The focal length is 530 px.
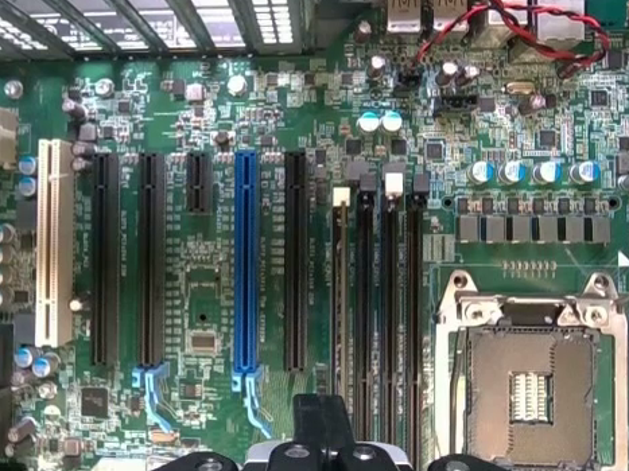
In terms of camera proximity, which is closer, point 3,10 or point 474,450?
point 3,10

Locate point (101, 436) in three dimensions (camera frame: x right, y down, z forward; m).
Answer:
(-0.092, 0.088, 0.227)

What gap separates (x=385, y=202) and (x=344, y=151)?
2.8 centimetres

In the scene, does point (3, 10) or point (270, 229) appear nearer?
point (3, 10)

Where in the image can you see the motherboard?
[212,284]

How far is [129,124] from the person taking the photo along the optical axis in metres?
0.23

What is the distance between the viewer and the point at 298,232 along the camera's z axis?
0.21m

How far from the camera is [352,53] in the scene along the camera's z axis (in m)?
0.22

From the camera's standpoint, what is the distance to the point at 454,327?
224 millimetres

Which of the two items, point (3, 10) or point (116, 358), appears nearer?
point (3, 10)

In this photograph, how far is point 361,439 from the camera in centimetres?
22.3

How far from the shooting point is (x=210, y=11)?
7.15 inches

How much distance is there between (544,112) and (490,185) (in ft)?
0.12

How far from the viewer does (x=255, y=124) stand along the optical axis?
225 mm

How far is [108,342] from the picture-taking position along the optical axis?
0.22m

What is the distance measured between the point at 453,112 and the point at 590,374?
0.12m

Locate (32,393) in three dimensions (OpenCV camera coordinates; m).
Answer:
(-0.123, 0.070, 0.226)

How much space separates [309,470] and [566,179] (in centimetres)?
17.5
